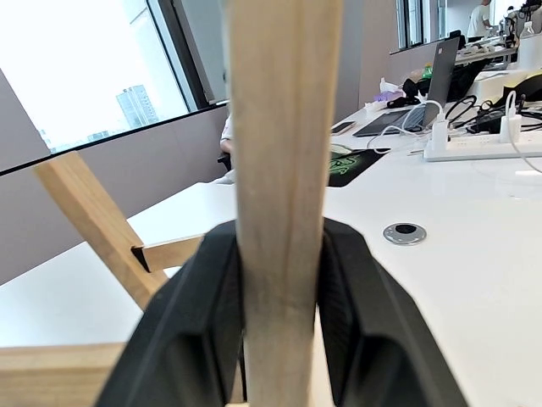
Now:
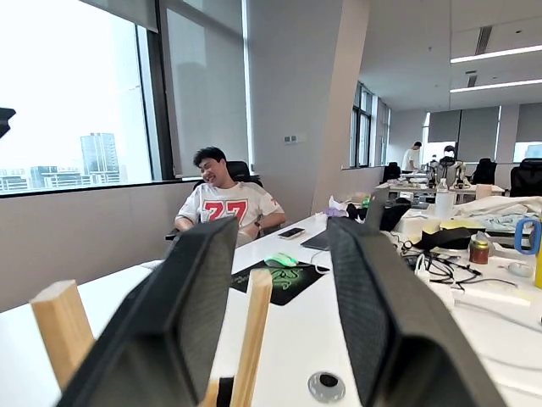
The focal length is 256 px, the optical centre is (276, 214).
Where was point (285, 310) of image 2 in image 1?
[346, 189]
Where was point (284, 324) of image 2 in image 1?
[346, 200]
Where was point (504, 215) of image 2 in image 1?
out of view
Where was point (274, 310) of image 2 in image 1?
[334, 190]
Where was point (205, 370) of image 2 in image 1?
on the gripper
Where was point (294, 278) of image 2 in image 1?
[351, 163]
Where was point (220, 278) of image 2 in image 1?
on the gripper
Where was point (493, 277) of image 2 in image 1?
out of view
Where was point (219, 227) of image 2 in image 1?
on the gripper
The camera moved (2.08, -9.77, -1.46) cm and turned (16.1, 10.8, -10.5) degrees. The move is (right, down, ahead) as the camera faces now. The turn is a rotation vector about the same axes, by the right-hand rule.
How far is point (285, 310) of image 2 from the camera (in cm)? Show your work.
Match in image 1: (346, 189)
Lens distortion: small
Without the rotation = (346, 189) rotated by (-16.1, -10.8, 10.5) degrees = (294, 270)
Disparity in y = 270 − 310 = -40 px
Pixels from centre = 270 − 214 = 56 px
Depth = (focal length × move down − pixels from centre × move ahead) / disparity = (256 × (-9.77) − 56 × (-1.46)) / (-40) = (-2501.12 − (-81.76)) / (-40) = -2419.36 / (-40) = 60.5 cm
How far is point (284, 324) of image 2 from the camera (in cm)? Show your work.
Match in image 1: (346, 200)
Lens distortion: small
Without the rotation = (346, 200) rotated by (-16.1, -10.8, 10.5) degrees = (292, 281)
Disparity in y = 281 − 324 = -43 px
Pixels from centre = 281 − 214 = 67 px
Depth = (focal length × move down − pixels from centre × move ahead) / disparity = (256 × (-9.77) − 67 × (-1.46)) / (-43) = (-2501.12 − (-97.82)) / (-43) = -2403.3 / (-43) = 55.9 cm
